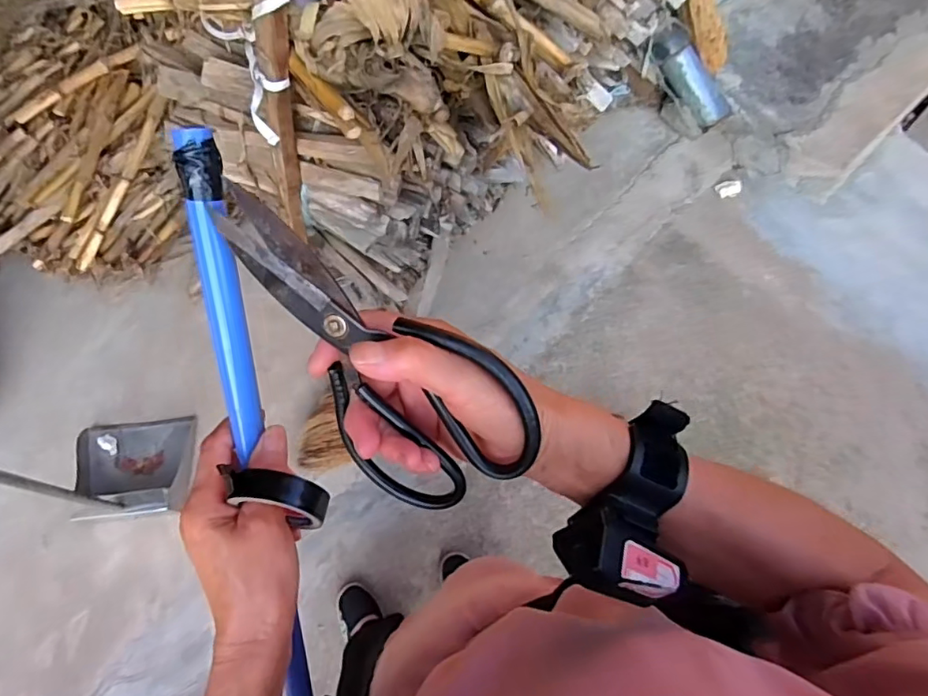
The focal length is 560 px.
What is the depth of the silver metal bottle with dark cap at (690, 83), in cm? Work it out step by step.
Edge pixels: (658, 30), (714, 126)
Physical size across the line of sight: about 29.5 cm
Size in the image = sqrt((714 - 658)^2 + (126 - 30)^2) = 111 px
Distance from the camera = focal length * physical size / size in the image = 560 * 29.5 / 111 = 148.8 cm
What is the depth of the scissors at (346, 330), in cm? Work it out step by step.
Edge pixels: (217, 229), (541, 442)
Physical size across the line of sight: about 19.7 cm
Size in the image = sqrt((541 - 217)^2 + (442 - 229)^2) = 388 px
Distance from the camera = focal length * physical size / size in the image = 560 * 19.7 / 388 = 28.4 cm
